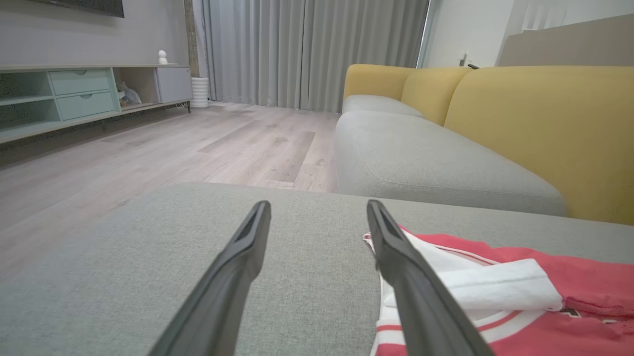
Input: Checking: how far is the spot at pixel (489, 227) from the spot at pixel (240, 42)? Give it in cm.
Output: 375.3
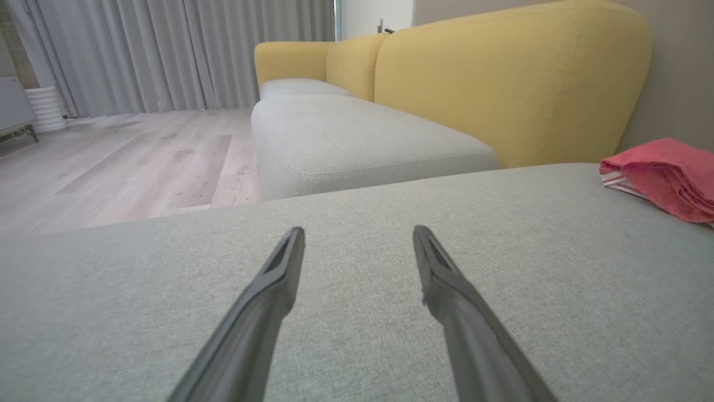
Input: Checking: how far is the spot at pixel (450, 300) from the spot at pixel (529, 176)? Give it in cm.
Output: 41.2
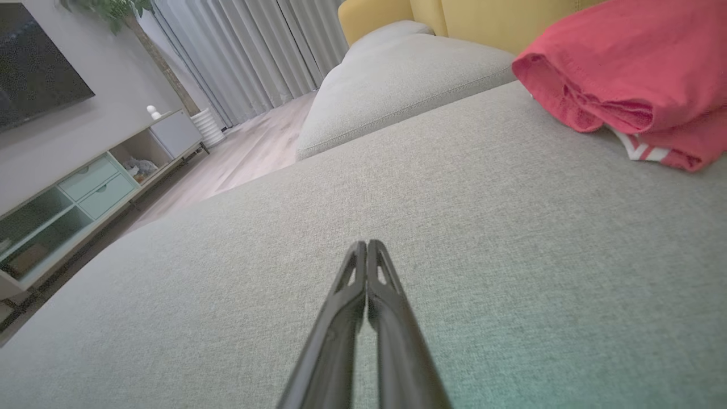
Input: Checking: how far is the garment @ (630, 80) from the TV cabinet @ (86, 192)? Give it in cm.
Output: 248.8
